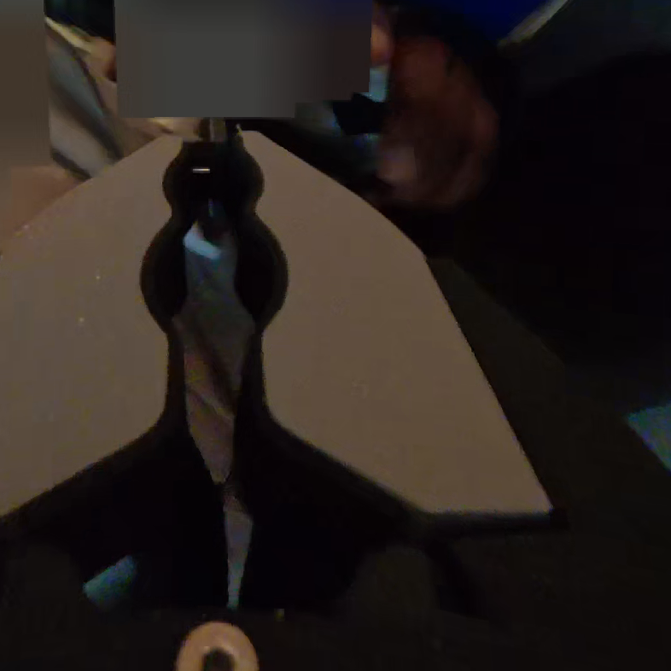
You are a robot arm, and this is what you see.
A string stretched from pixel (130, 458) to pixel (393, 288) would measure 4 centimetres.
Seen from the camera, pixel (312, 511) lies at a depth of 7 centimetres.
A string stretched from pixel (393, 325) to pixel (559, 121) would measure 20 centimetres.
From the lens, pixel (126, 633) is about 6 centimetres away.
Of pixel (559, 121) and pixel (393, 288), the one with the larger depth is pixel (559, 121).
